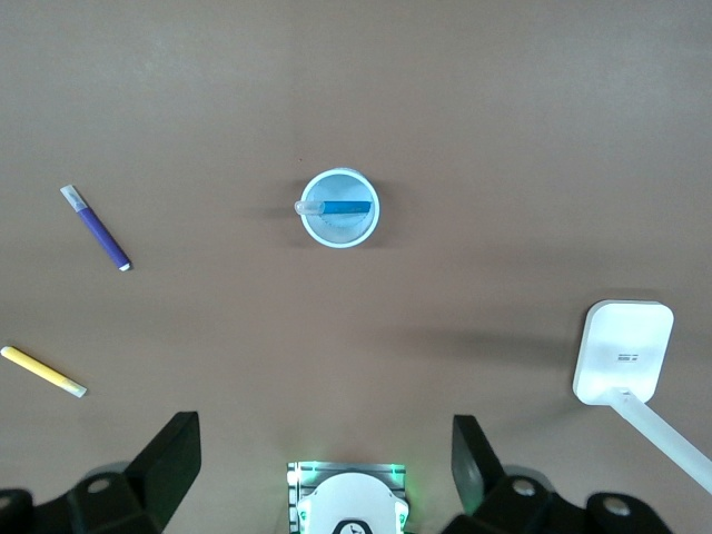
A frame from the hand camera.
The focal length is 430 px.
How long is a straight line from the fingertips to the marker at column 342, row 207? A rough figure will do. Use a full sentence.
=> Distance from the claw tips to the marker at column 342, row 207 is estimated at 0.40 m.
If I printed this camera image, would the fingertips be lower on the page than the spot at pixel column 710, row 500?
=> No.
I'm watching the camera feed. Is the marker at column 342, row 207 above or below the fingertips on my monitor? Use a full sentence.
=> The marker at column 342, row 207 appears above the fingertips in the picture.
